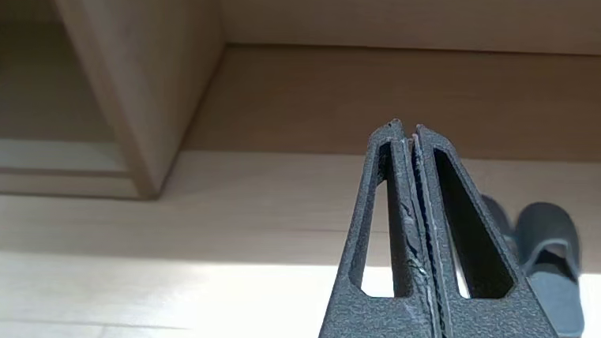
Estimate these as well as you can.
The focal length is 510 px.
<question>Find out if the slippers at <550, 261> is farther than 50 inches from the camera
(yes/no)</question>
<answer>no</answer>
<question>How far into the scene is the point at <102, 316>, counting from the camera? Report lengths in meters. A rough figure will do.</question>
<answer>roughly 0.85 meters</answer>
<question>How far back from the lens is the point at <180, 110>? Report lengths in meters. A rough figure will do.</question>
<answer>roughly 1.08 meters</answer>
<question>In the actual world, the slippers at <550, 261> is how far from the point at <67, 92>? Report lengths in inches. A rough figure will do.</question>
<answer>roughly 40 inches</answer>
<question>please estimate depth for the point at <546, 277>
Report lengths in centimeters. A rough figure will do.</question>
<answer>roughly 78 centimeters</answer>
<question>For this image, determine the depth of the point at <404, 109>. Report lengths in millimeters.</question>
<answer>roughly 1105 millimeters</answer>
